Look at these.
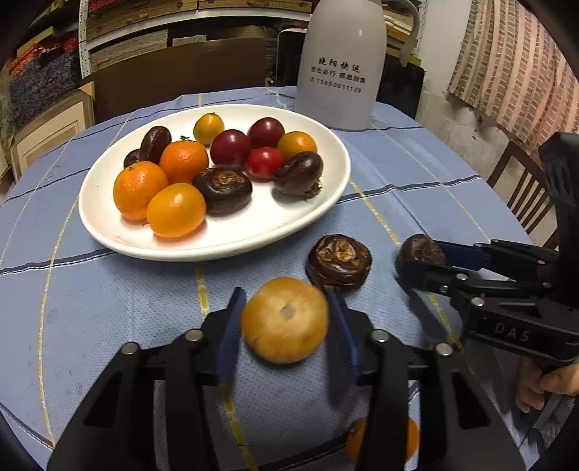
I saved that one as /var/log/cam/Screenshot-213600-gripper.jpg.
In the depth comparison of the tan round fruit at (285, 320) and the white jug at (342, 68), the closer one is the tan round fruit.
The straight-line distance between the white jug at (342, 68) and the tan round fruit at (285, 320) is 12.9 inches.
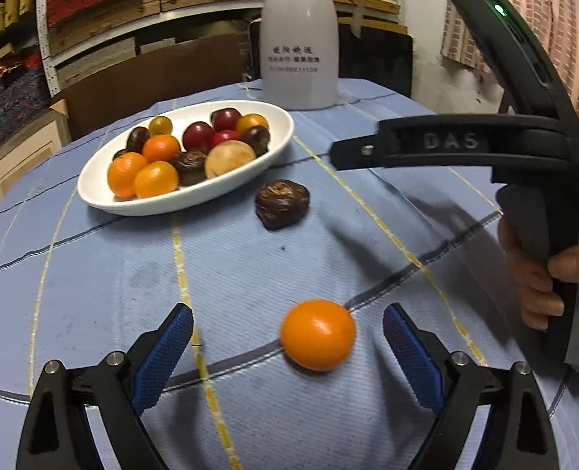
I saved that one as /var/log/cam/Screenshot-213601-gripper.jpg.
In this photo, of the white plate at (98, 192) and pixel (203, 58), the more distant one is pixel (203, 58).
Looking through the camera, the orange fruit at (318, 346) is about 4.1 inches away.
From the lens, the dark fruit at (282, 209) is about 7.2 inches away.
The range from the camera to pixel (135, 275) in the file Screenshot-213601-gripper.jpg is 6.4 inches.
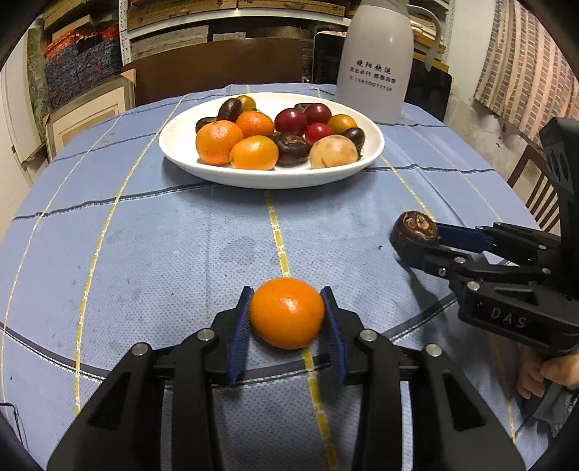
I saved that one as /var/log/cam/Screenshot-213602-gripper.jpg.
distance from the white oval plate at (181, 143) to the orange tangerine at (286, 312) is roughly 8.9 inches
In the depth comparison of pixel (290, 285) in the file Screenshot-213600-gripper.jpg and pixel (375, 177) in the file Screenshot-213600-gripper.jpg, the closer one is pixel (290, 285) in the file Screenshot-213600-gripper.jpg.
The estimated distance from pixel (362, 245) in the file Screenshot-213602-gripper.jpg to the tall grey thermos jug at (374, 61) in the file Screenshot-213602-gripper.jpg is 13.0 inches.
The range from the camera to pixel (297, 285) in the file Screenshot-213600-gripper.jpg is 4.2 inches.
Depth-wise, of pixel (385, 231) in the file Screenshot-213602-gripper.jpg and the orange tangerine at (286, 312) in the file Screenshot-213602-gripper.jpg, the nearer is the orange tangerine at (286, 312) in the file Screenshot-213602-gripper.jpg.
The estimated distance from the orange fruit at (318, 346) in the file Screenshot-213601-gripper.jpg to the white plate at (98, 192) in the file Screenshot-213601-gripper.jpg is 10.3 inches.
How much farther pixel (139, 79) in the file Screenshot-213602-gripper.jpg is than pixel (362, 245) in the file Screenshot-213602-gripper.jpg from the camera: 20.2 inches.
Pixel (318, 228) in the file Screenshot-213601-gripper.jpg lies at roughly 7.6 inches from the camera.
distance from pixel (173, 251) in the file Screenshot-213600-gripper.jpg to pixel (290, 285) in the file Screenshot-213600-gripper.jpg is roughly 2.4 inches
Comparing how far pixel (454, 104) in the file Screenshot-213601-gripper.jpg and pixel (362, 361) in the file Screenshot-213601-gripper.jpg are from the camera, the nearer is pixel (362, 361) in the file Screenshot-213601-gripper.jpg.
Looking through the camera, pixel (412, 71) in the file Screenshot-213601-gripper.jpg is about 45.5 inches away.
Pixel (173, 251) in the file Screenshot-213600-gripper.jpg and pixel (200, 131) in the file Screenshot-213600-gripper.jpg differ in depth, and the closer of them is pixel (173, 251) in the file Screenshot-213600-gripper.jpg.
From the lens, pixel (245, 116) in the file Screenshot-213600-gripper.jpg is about 10.3 inches away.
